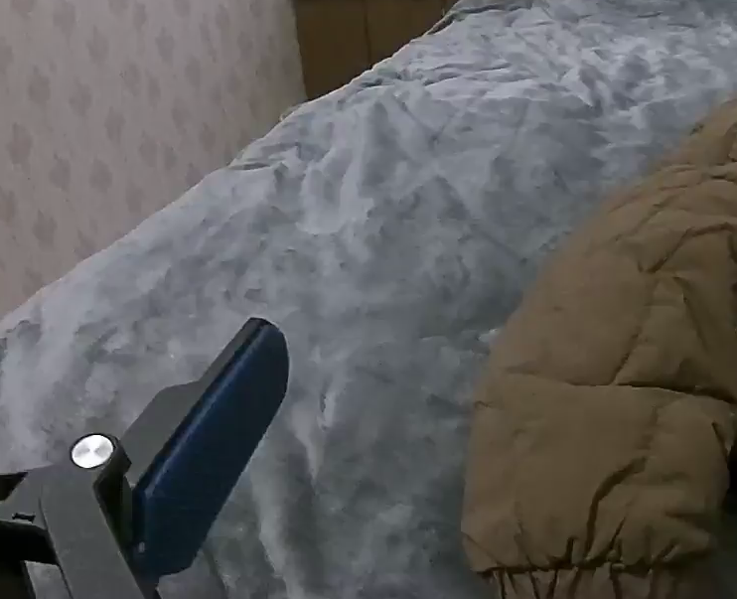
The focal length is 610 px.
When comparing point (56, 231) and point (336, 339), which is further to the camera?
point (56, 231)

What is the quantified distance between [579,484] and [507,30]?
1.256m

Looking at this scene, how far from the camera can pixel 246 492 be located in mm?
325

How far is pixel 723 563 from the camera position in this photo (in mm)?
234

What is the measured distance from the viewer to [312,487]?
1.067 feet

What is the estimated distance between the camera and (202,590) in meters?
0.275

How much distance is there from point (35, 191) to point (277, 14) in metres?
1.068

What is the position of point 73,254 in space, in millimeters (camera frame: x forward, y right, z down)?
(1348, -713, -64)

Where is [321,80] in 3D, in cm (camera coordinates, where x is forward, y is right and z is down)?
(206.6, -18.7, -75.3)

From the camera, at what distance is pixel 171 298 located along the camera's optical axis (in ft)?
1.629

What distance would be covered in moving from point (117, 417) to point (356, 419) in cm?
15.7

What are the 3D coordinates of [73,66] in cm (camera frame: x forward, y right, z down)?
(124.2, -72.3, -47.7)

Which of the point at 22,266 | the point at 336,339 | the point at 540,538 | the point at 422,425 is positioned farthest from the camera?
the point at 22,266

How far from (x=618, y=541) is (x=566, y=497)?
27 millimetres

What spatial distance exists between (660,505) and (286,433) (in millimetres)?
219

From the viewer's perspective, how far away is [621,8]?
50.65 inches

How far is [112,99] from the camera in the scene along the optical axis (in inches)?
54.12

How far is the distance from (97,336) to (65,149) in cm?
102.6

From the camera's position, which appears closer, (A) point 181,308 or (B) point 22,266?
(A) point 181,308

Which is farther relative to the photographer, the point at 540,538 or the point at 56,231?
the point at 56,231

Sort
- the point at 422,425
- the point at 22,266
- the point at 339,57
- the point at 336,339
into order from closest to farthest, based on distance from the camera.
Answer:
the point at 422,425 → the point at 336,339 → the point at 22,266 → the point at 339,57

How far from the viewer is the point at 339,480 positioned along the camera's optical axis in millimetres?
328

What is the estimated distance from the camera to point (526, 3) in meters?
1.500
